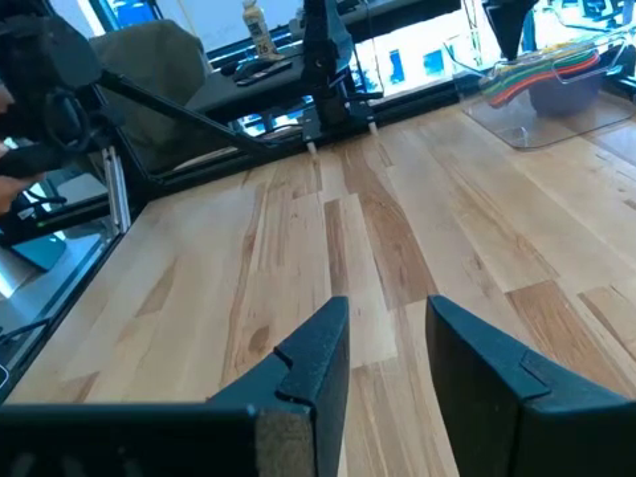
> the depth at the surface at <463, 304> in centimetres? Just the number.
31.9
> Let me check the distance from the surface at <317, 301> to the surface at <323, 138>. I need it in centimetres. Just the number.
40.9
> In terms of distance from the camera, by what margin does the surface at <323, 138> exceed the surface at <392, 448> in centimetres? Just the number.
48.0
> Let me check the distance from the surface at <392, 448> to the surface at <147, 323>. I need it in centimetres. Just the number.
29.5
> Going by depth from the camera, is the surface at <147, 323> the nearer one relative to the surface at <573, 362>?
No
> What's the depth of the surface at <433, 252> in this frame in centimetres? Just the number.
38.5
